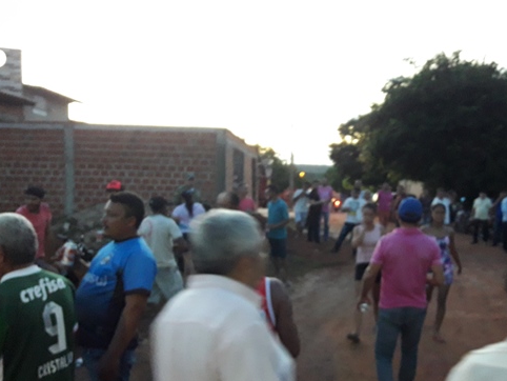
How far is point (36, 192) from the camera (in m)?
7.030
